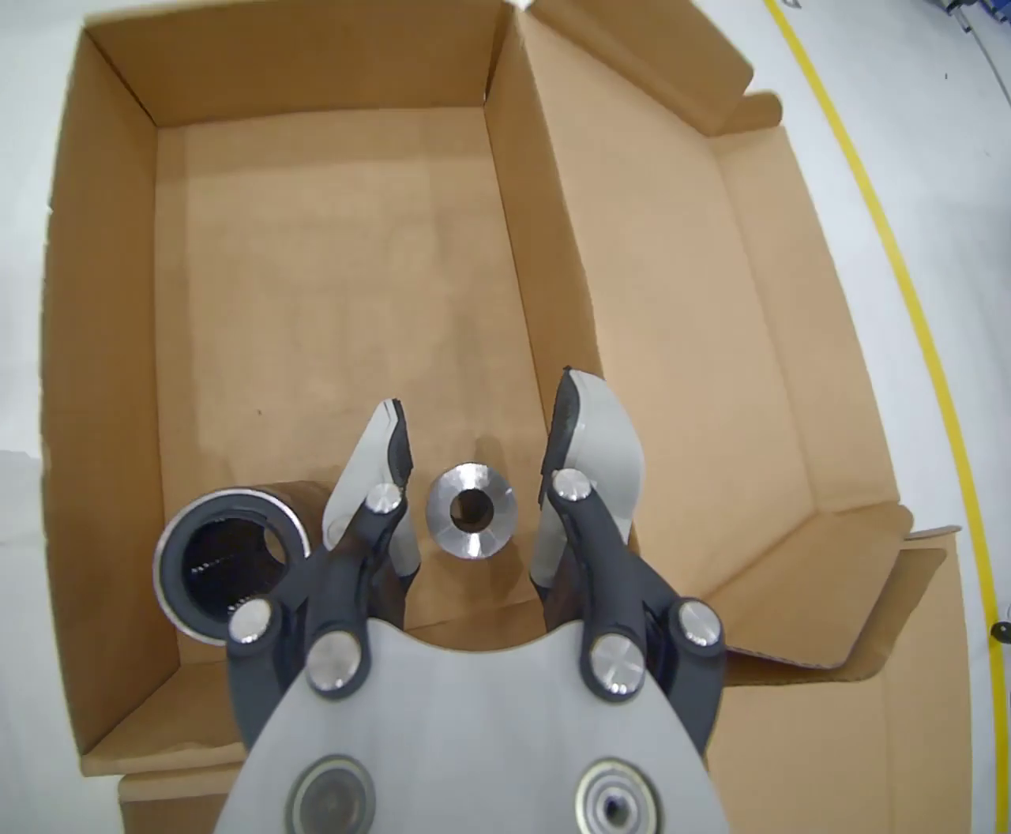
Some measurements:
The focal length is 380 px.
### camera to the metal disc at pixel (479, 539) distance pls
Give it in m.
Close to 0.154 m.

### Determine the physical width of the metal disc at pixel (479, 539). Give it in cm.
Approximately 3.7 cm.

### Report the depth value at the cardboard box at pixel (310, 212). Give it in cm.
Roughly 21.7 cm.

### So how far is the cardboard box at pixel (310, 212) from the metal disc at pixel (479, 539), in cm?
About 20.4 cm.

